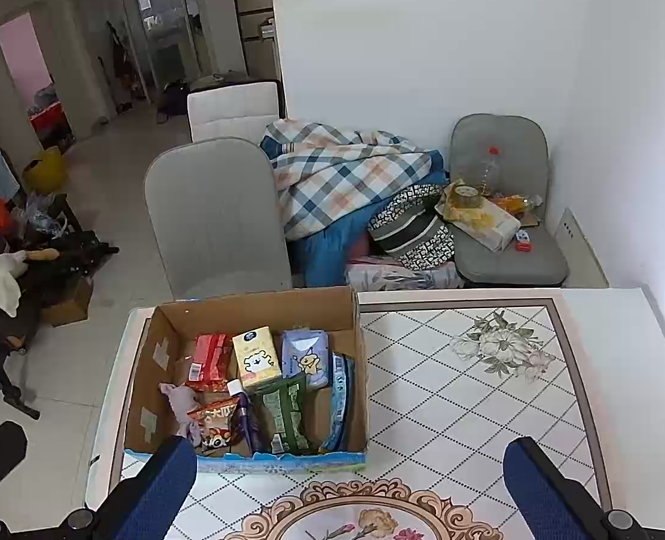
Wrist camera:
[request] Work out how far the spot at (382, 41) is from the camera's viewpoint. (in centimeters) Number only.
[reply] 105.1
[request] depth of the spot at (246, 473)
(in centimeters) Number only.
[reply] 48.1
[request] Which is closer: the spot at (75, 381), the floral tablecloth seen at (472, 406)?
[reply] floral tablecloth seen at (472, 406)
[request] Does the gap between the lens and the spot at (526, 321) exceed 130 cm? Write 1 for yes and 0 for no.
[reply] 0
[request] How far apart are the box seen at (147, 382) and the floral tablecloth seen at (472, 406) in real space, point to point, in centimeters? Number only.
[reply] 52.3
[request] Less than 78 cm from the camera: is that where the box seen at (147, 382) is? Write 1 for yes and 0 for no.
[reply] 1
